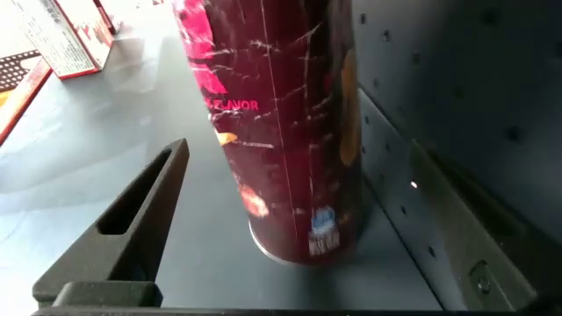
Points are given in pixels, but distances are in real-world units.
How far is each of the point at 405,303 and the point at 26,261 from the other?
224 millimetres

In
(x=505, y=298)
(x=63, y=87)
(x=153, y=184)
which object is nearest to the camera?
(x=505, y=298)

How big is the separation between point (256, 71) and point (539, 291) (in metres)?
0.084

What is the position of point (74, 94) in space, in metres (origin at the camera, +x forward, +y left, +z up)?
(0.313, 0.227, 0.069)

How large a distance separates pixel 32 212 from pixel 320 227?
0.210 m

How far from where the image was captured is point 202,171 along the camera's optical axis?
0.730ft

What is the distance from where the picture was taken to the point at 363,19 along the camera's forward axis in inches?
6.23

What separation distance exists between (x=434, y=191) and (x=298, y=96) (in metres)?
0.060

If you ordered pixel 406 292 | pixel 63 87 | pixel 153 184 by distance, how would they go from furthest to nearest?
pixel 63 87
pixel 406 292
pixel 153 184

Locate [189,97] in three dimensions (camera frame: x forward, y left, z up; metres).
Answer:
(0.295, 0.093, 0.061)

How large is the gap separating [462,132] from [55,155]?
0.966 feet

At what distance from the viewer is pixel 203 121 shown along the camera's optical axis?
26.6 cm

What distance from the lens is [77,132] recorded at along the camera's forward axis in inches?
10.41

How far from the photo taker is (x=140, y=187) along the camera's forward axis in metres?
0.092

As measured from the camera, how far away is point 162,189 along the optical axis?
0.309 ft

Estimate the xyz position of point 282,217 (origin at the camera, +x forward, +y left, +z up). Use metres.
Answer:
(0.123, -0.001, -0.026)

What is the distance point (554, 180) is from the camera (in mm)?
76

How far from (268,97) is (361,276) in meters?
0.118

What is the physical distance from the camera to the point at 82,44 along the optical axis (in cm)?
32.1

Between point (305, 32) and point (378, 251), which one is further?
point (378, 251)

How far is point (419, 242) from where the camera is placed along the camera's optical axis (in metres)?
0.144

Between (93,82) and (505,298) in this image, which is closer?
(505,298)

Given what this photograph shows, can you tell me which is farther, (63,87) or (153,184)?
(63,87)
